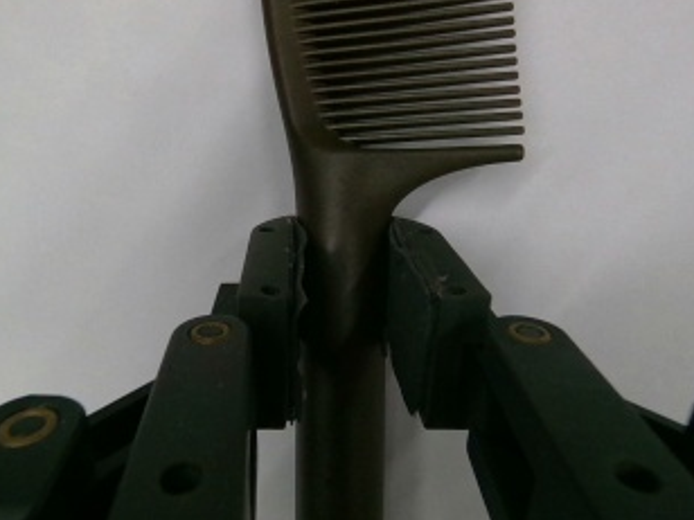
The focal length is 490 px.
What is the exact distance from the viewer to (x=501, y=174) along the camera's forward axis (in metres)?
0.106

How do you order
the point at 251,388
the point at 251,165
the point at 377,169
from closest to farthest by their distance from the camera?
the point at 251,388
the point at 377,169
the point at 251,165

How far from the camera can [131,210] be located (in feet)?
0.382

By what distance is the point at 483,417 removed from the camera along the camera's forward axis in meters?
0.074

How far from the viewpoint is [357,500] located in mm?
97

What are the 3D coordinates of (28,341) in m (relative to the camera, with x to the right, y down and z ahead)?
(-0.084, 0.021, 0.122)

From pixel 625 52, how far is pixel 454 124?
0.131 ft

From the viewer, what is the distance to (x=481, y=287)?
0.074 m

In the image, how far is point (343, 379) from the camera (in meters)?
0.091

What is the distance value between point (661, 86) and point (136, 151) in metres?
0.115

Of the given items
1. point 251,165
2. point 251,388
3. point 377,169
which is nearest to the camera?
point 251,388

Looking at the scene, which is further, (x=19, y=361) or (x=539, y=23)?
(x=19, y=361)

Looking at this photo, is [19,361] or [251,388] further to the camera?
[19,361]

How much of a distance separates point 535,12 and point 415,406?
0.270 ft

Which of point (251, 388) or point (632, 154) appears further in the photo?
point (632, 154)

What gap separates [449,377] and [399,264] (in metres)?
0.020

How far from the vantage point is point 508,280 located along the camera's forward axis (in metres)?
0.106

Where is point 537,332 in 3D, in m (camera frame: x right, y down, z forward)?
(0.028, 0.010, 0.073)

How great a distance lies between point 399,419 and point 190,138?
8.1 cm

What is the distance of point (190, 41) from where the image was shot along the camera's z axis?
112 mm

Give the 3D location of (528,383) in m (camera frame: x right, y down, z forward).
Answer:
(0.022, 0.015, 0.062)

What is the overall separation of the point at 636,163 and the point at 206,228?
0.093 meters

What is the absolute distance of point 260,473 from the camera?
11.5 cm
